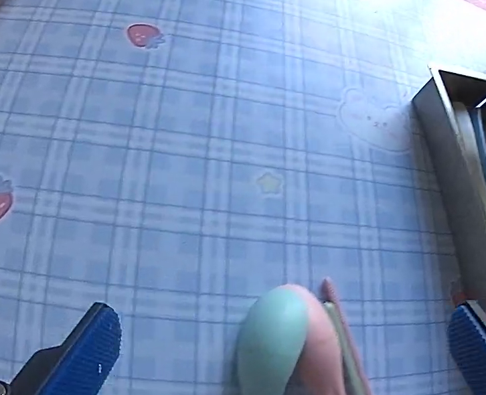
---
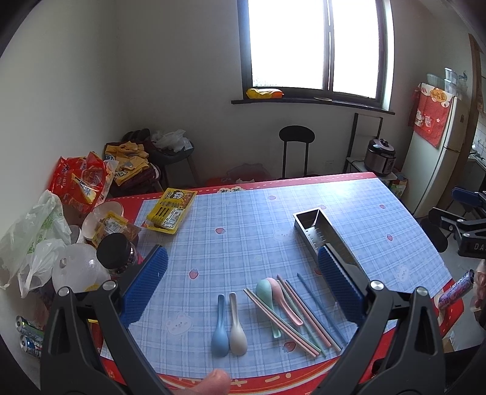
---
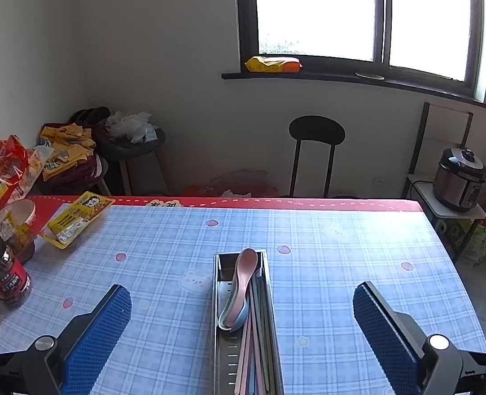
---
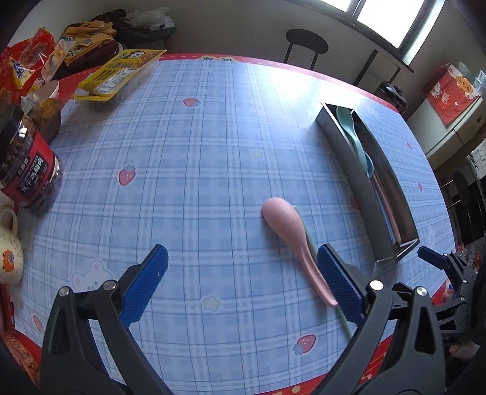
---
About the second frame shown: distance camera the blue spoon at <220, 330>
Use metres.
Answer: 0.316 metres
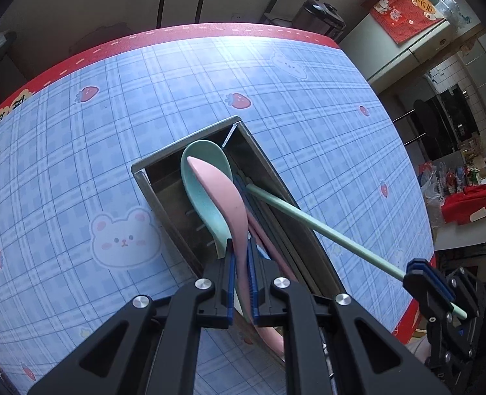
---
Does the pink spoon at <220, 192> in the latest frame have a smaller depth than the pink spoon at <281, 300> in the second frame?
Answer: yep
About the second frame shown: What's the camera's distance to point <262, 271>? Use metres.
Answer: 0.442 metres
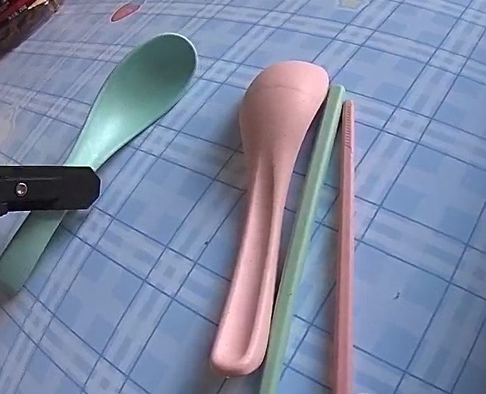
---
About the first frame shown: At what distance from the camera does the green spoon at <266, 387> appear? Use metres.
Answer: 0.196 metres
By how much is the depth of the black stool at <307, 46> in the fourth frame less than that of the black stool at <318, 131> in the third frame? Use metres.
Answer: 0.397 metres
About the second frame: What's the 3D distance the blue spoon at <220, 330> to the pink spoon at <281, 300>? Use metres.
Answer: 0.150 metres
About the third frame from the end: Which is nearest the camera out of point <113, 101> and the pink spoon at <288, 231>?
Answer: the pink spoon at <288, 231>
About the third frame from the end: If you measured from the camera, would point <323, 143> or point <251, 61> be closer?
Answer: point <323, 143>
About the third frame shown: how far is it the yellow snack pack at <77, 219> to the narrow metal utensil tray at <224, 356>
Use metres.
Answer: 0.489 metres
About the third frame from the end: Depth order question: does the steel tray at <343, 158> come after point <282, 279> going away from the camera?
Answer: yep
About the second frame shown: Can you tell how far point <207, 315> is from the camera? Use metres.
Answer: 0.353 metres
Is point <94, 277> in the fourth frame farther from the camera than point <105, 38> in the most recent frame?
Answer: nope
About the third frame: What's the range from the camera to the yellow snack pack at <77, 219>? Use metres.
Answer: 0.604 metres
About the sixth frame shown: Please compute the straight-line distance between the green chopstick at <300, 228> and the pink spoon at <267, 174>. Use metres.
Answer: 0.026 metres
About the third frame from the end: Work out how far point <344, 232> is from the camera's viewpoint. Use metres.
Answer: 0.222 metres
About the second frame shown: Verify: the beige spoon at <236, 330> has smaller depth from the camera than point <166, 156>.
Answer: yep
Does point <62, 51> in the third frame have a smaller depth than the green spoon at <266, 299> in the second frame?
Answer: nope
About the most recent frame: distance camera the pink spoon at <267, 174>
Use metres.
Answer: 0.160 metres
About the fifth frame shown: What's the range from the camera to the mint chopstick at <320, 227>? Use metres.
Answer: 0.148 metres
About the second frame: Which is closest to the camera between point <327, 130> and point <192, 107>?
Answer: point <192, 107>
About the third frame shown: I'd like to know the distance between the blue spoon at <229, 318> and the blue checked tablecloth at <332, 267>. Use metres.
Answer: 0.232 metres
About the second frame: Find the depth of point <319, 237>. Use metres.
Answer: 0.513 metres
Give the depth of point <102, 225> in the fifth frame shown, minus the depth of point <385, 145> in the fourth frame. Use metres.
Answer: -0.208 metres
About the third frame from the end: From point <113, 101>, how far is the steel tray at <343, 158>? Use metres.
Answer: 0.396 metres
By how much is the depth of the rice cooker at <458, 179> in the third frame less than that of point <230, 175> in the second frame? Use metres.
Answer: 0.463 metres
